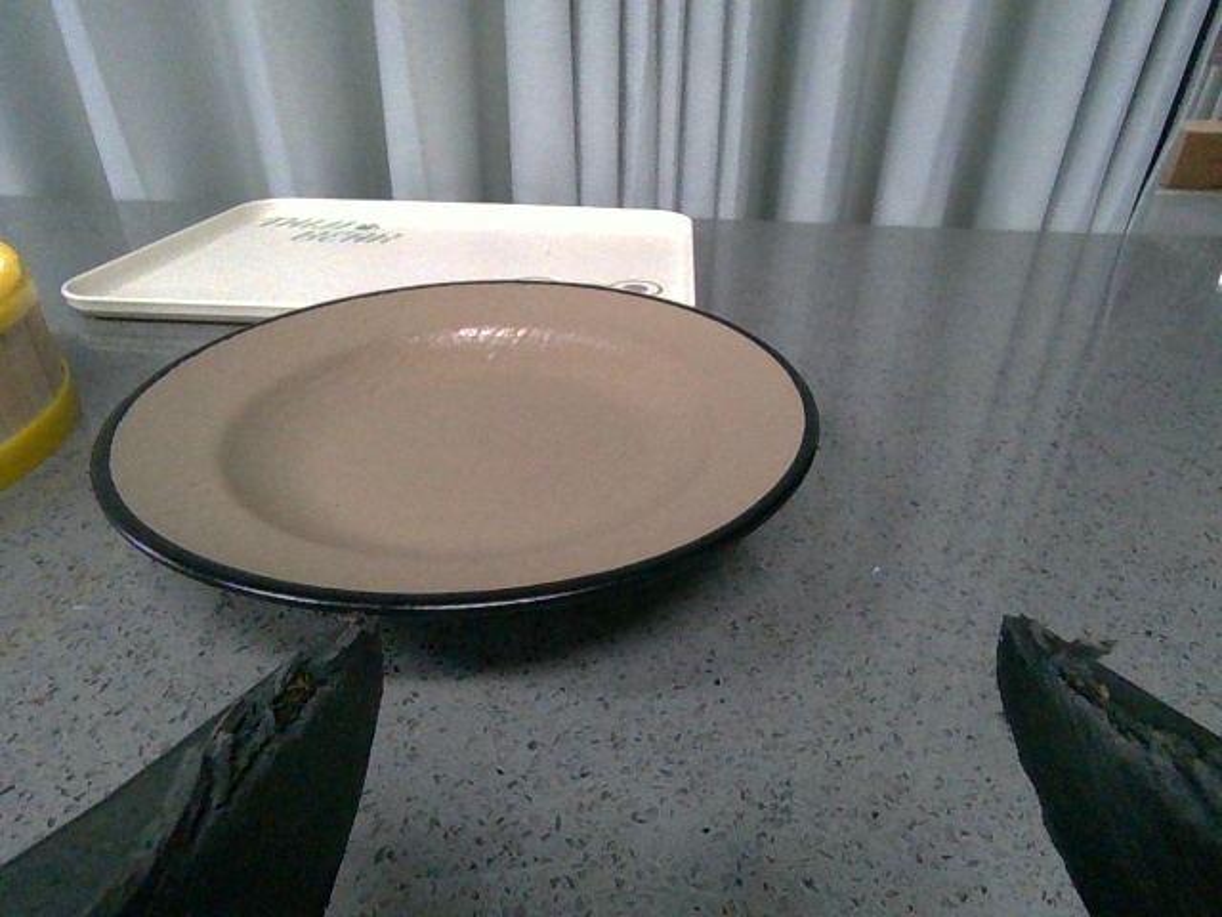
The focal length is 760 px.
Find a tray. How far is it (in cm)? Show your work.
Pixel: (382, 258)
Edge pixels: (99, 266), (692, 244)
Size in pixels = sqrt((692 - 99)^2 + (266 - 244)^2) = 593 px
Actual size: about 40.3 cm
Distance = focal length * actual size / size in pixels = 760 * 40.3 / 593 = 51.6 cm
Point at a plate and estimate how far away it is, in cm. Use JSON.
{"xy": [459, 449], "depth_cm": 28.4}
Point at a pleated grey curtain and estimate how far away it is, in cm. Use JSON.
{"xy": [764, 96], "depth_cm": 64.1}
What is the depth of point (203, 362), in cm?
27.5
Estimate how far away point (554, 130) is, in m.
0.662
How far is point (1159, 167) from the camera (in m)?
0.642
